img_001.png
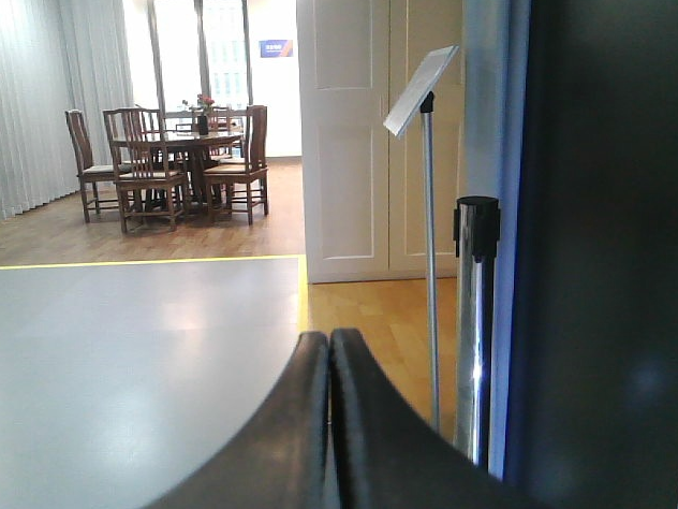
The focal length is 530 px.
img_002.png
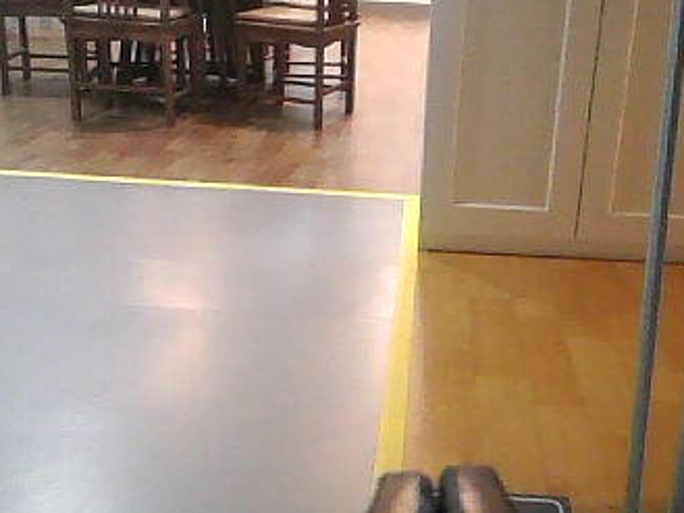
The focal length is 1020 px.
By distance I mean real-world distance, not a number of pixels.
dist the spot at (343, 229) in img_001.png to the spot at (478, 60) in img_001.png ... 201.3 cm
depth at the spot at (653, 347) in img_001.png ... 70.1 cm
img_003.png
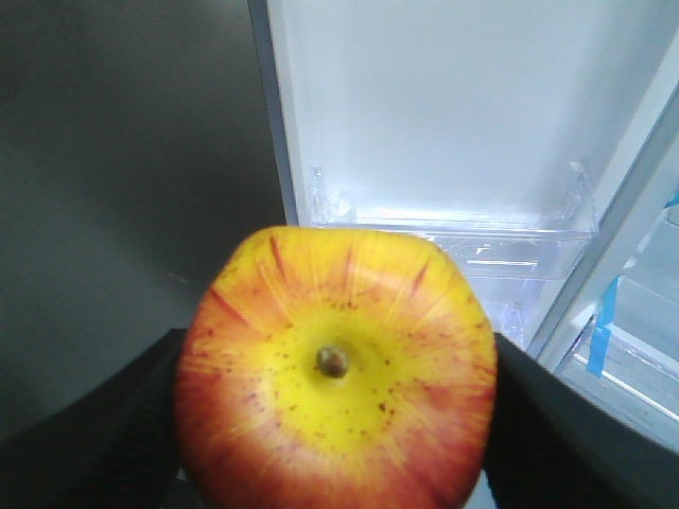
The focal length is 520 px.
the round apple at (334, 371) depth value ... 9.5 cm
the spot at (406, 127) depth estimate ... 52.4 cm
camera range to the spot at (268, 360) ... 9.4 cm
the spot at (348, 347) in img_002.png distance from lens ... 239.8 cm
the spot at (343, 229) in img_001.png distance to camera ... 299.2 cm
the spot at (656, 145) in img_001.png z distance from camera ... 67.3 cm
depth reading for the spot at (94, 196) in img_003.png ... 148.9 cm
